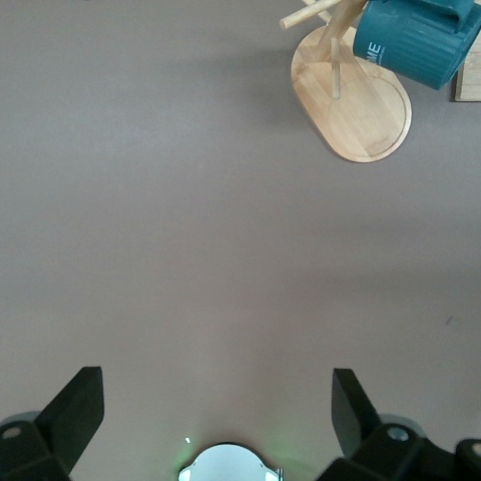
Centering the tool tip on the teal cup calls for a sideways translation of 17.7 cm right.
